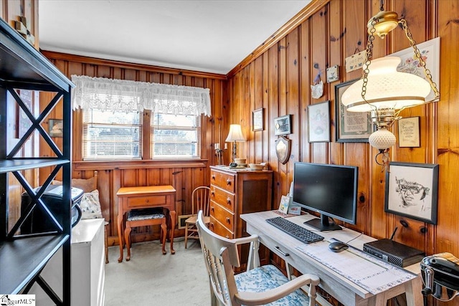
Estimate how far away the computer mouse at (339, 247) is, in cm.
133.6
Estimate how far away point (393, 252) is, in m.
1.20
